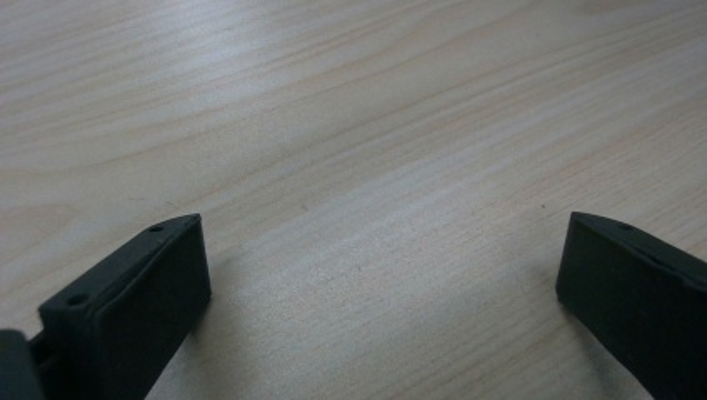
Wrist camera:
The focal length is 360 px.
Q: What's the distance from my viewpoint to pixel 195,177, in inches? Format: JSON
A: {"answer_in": 5.2}
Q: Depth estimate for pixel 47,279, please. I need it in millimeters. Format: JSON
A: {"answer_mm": 112}
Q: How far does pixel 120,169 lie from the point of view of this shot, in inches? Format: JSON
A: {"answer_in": 5.2}
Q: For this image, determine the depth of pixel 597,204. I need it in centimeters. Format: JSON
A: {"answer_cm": 12.8}
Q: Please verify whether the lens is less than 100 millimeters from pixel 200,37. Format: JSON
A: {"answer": false}
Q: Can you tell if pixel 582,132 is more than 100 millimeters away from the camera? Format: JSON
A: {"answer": true}
